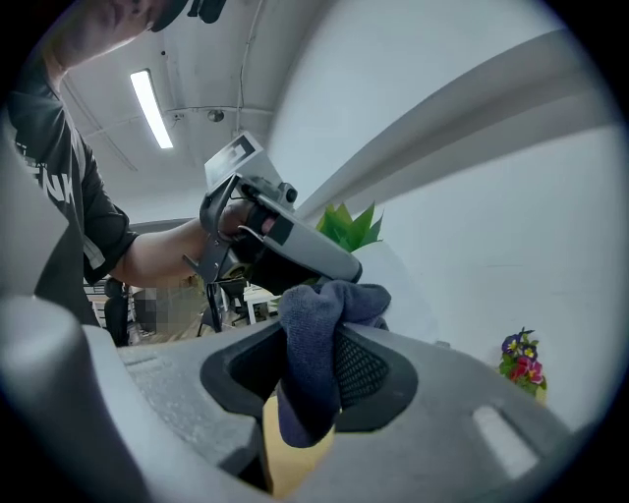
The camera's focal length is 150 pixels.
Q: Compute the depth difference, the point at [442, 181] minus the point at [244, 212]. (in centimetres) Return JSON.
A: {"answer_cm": 22.0}
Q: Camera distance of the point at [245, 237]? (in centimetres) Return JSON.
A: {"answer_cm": 13.0}
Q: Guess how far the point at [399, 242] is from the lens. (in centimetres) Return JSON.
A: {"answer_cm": 52.0}
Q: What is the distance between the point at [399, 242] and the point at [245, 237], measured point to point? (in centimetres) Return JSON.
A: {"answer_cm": 55.4}
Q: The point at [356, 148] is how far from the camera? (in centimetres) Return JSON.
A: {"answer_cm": 45.1}
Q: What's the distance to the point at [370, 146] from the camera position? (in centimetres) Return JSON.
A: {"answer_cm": 42.1}
